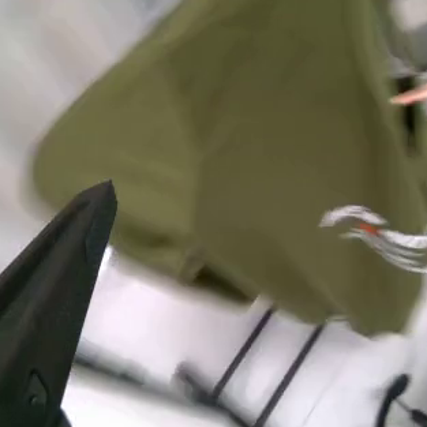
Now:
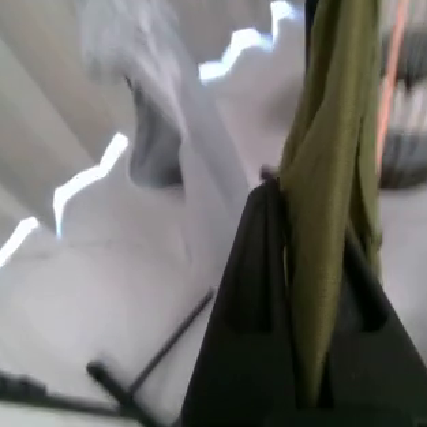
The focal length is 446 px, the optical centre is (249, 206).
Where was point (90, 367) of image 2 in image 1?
[178, 372]
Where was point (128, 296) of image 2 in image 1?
[204, 305]
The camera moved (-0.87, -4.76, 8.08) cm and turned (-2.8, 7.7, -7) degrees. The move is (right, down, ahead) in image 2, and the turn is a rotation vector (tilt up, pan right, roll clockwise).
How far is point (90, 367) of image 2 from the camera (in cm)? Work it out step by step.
Same point in image 1: (178, 372)
Lens distortion: small
With the camera's turn undone = (178, 372) rotated by (2.8, -7.7, 7) degrees = (98, 339)
Shift in y = 339 - 367 = -28 px
Pixels from centre = 339 - 206 = 133 px
Depth = (focal length * move down - pixels from centre * move ahead) / shift = (446 * (-4.76) - 133 * 8.08) / (-28) = (-2122.96 - 1074.64) / (-28) = -3197.6 / (-28) = 114.2 cm
